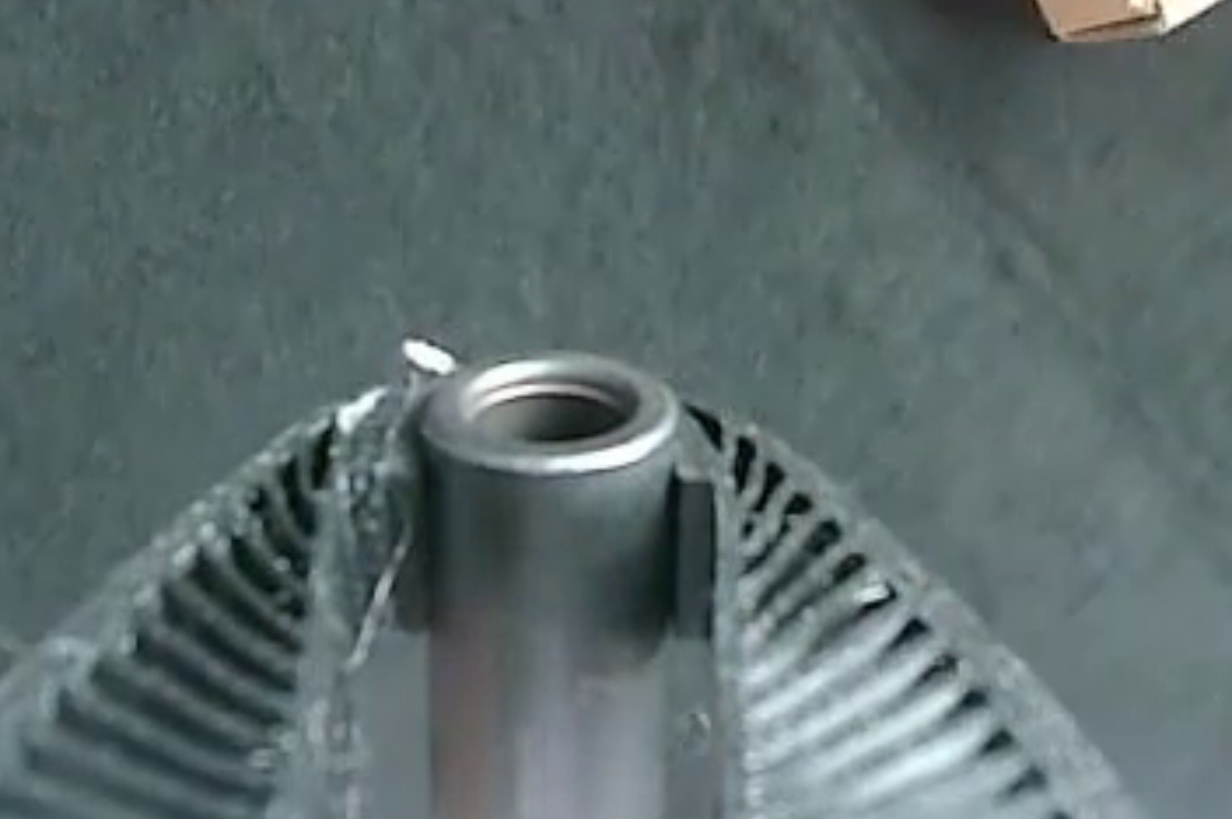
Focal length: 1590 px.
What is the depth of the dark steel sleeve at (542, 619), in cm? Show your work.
Actual size ≈ 1.9 cm
Edges: (432, 619), (670, 619)
Size in pixels = 670 - 432 = 238 px
Distance from the camera = focal length × actual size / size in pixels = 1590 × 1.9 / 238 = 12.7 cm
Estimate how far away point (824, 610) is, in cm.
10.5
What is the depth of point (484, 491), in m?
0.118
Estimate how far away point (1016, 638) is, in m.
0.324
